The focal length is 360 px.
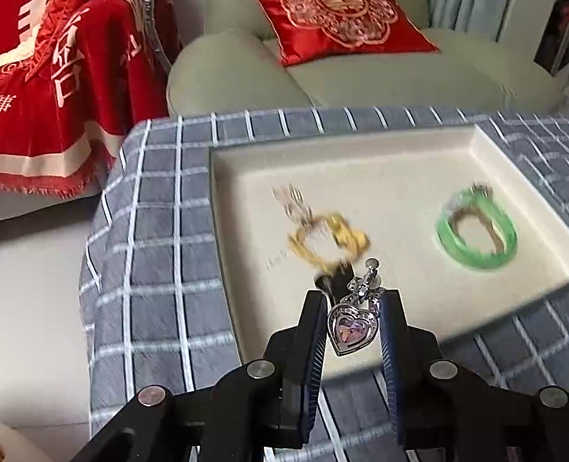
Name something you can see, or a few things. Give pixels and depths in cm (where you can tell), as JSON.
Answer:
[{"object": "pink heart stone", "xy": [350, 329], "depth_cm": 12.4}, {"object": "red embroidered cushion", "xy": [339, 13], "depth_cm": 75.8}, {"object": "red throw", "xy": [2, 57]}]

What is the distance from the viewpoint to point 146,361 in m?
0.211

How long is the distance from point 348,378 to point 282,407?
0.141 metres

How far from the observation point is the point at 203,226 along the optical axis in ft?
0.952

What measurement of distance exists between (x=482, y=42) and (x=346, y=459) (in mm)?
1090

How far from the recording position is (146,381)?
20.1 centimetres

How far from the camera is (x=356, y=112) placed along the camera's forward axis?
1.330 feet

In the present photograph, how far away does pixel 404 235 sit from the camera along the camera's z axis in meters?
0.278

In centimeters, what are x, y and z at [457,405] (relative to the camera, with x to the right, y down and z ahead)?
(3.4, 3.8, 6.3)

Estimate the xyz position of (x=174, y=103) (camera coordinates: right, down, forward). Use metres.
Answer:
(-0.195, -0.212, 0.567)

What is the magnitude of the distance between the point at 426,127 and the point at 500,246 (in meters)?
0.152

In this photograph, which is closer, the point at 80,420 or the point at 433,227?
the point at 433,227

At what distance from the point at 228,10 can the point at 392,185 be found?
88.5 cm

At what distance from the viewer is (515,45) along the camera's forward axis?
101.8 cm

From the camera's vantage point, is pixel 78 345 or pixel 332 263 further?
pixel 78 345

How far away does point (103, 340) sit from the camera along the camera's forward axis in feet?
0.713

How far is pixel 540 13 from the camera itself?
0.912 m

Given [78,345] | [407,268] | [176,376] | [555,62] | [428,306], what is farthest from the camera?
[555,62]
